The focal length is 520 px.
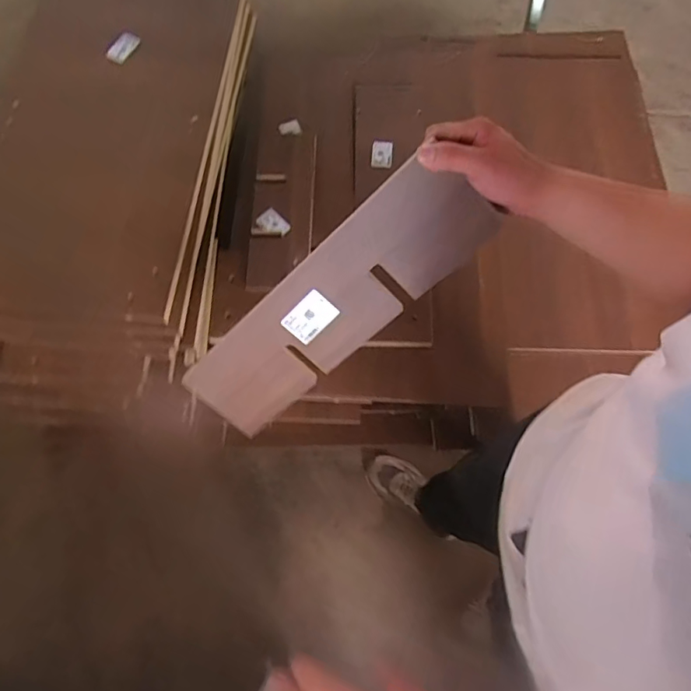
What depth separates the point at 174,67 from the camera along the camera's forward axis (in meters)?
0.990

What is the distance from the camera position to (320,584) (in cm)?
131.8

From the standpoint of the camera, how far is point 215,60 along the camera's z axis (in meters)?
0.987

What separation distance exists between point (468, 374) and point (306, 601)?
0.738 m

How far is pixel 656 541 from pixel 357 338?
1.266ft

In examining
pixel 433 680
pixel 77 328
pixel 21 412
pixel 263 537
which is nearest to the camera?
pixel 77 328

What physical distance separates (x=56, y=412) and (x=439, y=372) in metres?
0.721

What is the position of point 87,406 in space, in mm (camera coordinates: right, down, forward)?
(-470, 111, 955)

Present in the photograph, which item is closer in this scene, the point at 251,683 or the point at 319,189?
the point at 319,189

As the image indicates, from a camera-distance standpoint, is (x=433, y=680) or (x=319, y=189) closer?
(x=319, y=189)

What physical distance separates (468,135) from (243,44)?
2.256ft

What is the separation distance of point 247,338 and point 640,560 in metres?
0.459

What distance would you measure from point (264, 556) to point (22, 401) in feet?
2.303

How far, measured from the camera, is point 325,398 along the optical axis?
948 mm

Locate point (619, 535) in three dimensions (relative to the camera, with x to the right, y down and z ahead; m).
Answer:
(0.158, 0.110, 0.302)

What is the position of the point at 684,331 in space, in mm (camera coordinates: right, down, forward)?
(220, -9, 339)

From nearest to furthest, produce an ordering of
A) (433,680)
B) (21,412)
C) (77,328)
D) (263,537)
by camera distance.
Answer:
(77,328), (21,412), (433,680), (263,537)

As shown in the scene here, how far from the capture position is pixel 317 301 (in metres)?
0.591

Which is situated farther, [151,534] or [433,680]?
[151,534]

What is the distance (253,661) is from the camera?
4.154 feet

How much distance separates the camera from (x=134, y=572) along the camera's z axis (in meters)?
1.356

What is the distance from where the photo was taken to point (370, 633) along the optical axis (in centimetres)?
126.5

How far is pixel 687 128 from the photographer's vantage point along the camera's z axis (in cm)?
186.6
